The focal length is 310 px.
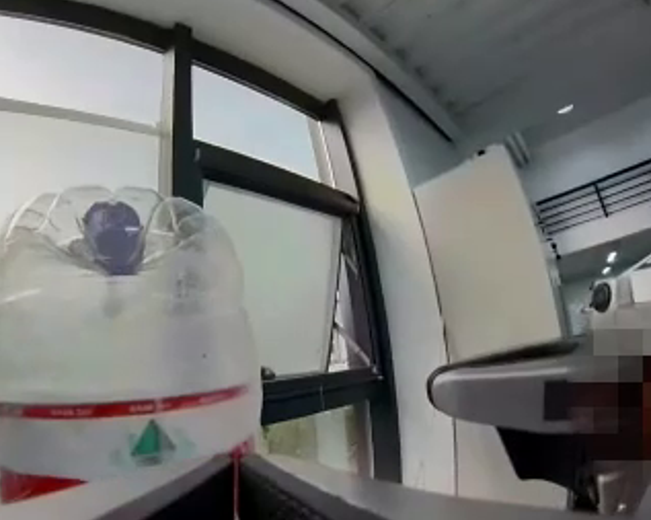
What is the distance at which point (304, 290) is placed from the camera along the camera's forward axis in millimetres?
1273

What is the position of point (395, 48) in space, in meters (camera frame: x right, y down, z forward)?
(0.510, -1.379, 1.938)

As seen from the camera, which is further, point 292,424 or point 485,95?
point 485,95

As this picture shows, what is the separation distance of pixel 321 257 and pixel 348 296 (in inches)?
9.70

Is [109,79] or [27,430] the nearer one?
[27,430]

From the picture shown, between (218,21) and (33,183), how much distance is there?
1077 mm

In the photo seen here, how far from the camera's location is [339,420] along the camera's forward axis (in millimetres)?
1286

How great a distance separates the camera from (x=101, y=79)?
0.877m

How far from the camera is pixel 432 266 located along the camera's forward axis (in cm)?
133.6

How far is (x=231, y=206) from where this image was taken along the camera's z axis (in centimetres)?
110.3

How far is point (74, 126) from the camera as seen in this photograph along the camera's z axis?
2.453 feet

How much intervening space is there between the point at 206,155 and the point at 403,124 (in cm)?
123.7

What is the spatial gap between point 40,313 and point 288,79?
5.901 ft

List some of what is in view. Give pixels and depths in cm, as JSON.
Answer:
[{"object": "bottle", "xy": [120, 360], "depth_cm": 14.0}]

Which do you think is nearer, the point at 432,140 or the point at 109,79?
the point at 109,79

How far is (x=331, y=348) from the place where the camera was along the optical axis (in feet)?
4.450

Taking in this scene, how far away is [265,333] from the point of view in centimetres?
105.1

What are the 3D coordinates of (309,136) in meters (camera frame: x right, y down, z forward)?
(-0.072, -0.682, 1.709)
